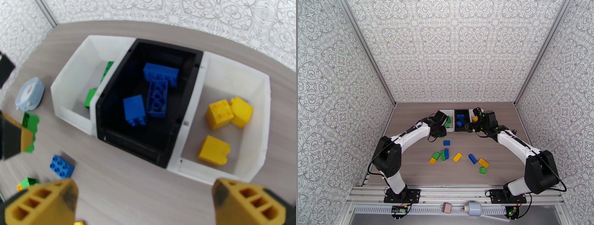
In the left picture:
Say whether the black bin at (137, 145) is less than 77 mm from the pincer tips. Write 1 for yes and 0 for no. 0
